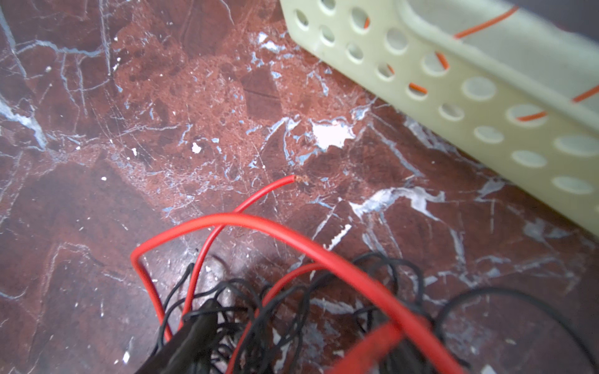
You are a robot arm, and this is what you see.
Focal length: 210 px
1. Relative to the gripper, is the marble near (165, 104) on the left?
yes
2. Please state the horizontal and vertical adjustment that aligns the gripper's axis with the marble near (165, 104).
left: 77 mm; up: 72 mm
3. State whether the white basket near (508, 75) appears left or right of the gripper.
right
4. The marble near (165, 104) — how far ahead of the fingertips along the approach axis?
79 mm
